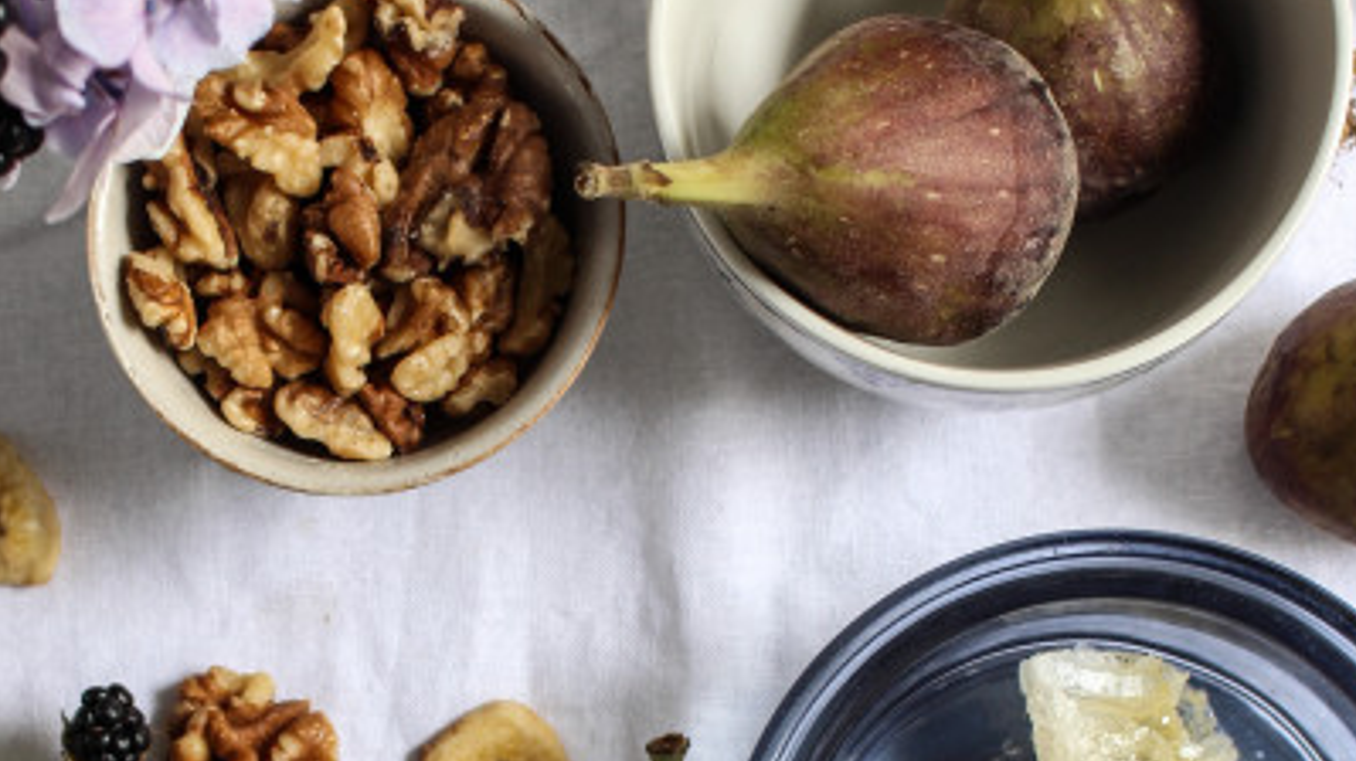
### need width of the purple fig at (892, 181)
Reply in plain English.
A grasp on the purple fig at (892, 181) requires a jaw opening of about 5.2cm.

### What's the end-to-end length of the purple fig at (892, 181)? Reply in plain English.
Judging from the image, the purple fig at (892, 181) is about 8.0cm long.

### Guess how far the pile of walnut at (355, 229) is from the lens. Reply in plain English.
The range from the camera to the pile of walnut at (355, 229) is 56.1cm.

